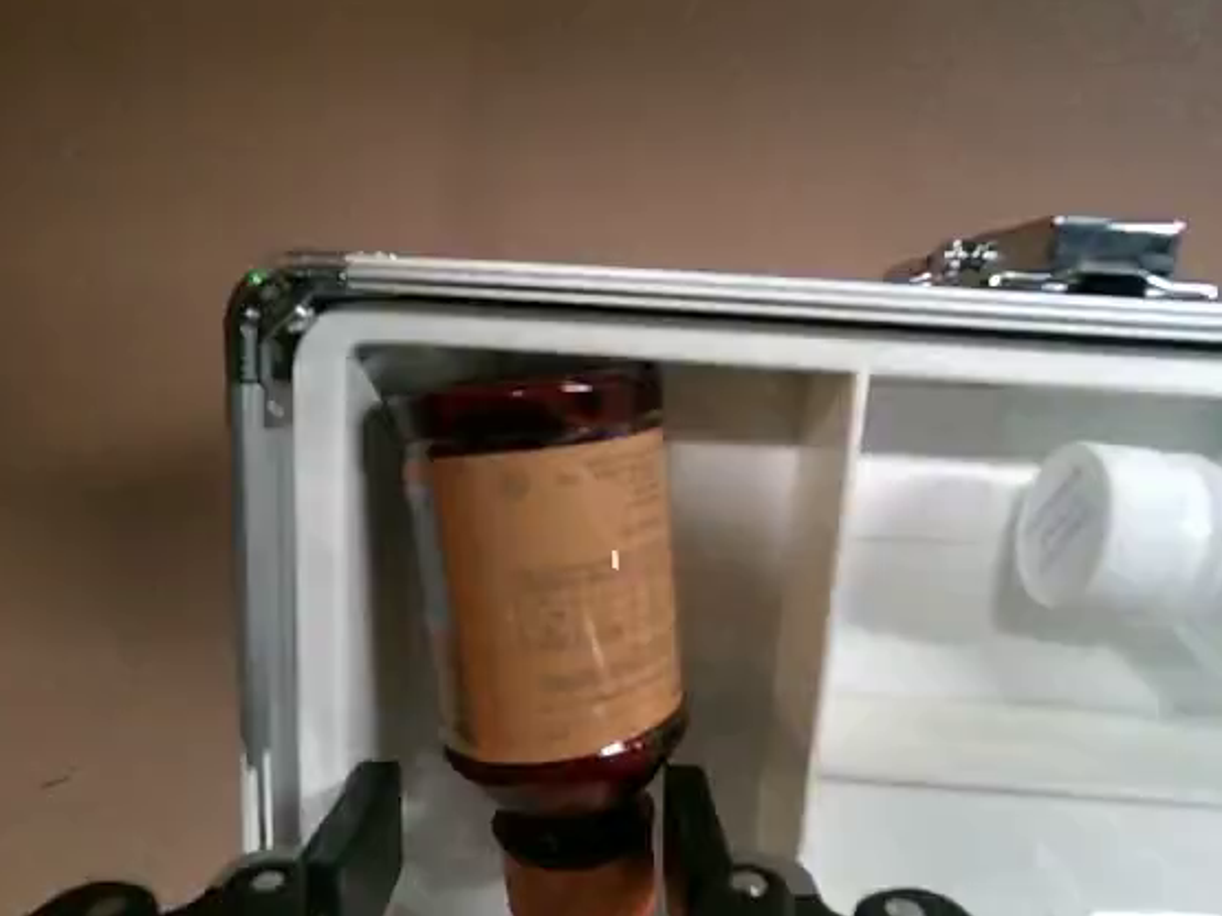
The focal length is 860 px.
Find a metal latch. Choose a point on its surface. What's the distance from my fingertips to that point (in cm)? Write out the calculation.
Where the fingertips would meet: at (533, 804), depth ≈ 15.6 cm
Metal latch: at (1066, 252), depth ≈ 11.7 cm
Ahead = object depth - fingertip depth = 11.7 - 15.6 = -3.9 cm
Right of the fingertips ≈ 7.6 cm
Down from the fingertips ≈ -8.9 cm
Distance = sqrt(ahead^2 + right^2 + down^2) = sqrt((-3.9)^2 + 7.6^2 + (-8.9)^2) = 12.3 cm
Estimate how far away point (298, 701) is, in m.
0.139
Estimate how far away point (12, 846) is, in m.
0.282
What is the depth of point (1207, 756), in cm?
16.6
